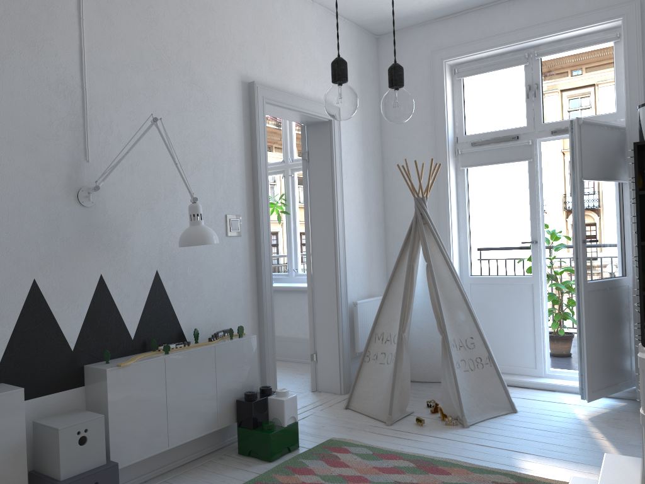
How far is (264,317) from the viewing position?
11.4 feet

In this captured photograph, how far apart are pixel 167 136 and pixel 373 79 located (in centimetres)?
252

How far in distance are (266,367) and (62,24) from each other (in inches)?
85.4

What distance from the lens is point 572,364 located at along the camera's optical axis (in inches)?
187

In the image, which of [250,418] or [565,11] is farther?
[565,11]

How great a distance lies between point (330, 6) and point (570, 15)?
171 cm

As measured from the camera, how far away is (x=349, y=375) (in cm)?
425

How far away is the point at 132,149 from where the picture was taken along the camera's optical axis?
2.67 metres

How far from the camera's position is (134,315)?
2780mm

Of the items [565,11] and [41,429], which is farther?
[565,11]

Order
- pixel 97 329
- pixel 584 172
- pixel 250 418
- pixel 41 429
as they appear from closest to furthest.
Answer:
pixel 41 429
pixel 97 329
pixel 250 418
pixel 584 172

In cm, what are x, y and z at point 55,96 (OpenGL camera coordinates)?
(-119, 67, -249)

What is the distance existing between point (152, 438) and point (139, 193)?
3.93 feet

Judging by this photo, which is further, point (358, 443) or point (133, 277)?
point (358, 443)

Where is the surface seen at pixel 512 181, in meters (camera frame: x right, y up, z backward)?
(1.48, 0.50, -4.35)

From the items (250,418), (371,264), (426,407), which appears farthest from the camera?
(371,264)

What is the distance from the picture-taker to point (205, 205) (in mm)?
3186

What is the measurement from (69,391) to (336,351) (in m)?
2.11

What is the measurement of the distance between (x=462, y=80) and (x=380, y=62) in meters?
0.73

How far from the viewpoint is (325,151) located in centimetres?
421

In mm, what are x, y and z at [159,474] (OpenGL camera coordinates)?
(-823, -1149, -2822)

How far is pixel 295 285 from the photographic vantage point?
18.2 ft

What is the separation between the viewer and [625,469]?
2.10 metres
